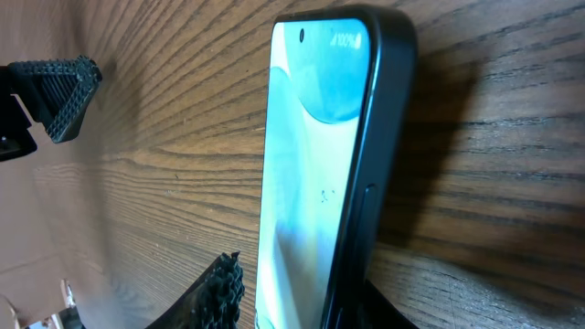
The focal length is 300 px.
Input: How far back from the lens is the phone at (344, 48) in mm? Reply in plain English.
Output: From the viewpoint of this photo, the phone is 63 millimetres away.
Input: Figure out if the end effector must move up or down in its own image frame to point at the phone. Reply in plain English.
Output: To face the phone head-on, the arm should shift in its camera frame up.
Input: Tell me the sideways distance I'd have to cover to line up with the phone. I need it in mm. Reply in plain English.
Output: With respect to the gripper tips, the lateral displacement of the phone is 12 millimetres right.
